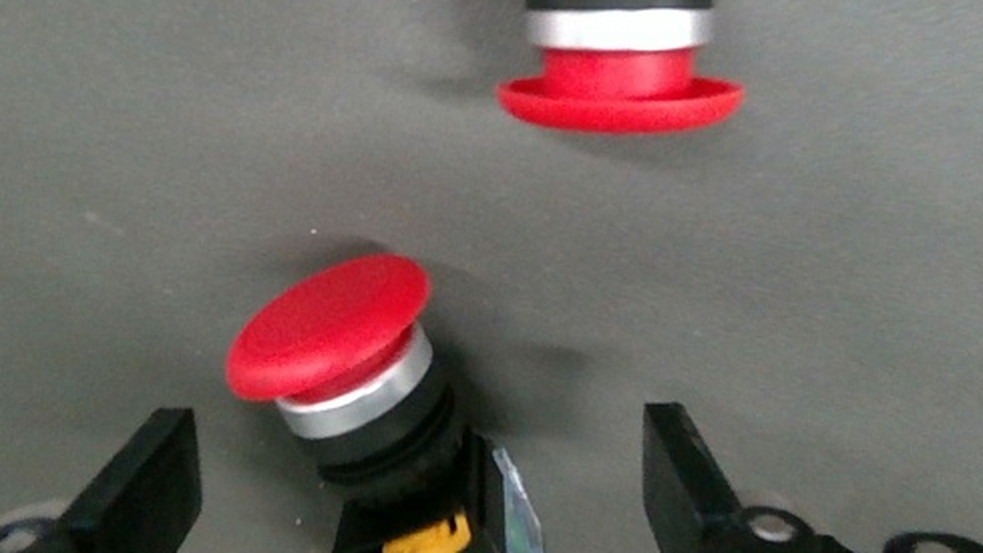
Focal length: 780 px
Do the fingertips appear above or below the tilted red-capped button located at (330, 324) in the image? below
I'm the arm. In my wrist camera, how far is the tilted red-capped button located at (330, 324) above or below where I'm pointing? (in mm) 38 up
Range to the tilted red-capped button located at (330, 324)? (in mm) 132
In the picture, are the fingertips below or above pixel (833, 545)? above
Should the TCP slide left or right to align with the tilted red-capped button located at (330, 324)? left
